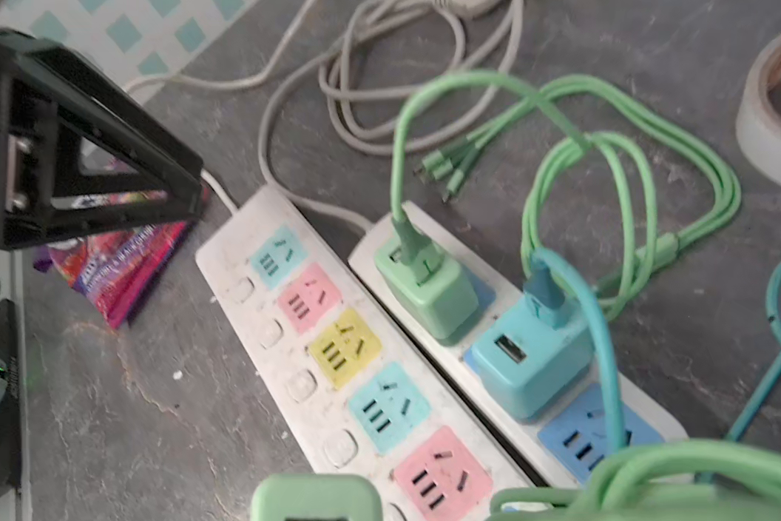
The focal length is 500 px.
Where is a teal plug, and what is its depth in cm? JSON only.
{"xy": [532, 352], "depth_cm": 18.8}
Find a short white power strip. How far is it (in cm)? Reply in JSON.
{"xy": [375, 417], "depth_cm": 25.2}
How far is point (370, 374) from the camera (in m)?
0.262
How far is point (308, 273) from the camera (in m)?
0.310
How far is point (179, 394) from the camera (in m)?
0.361
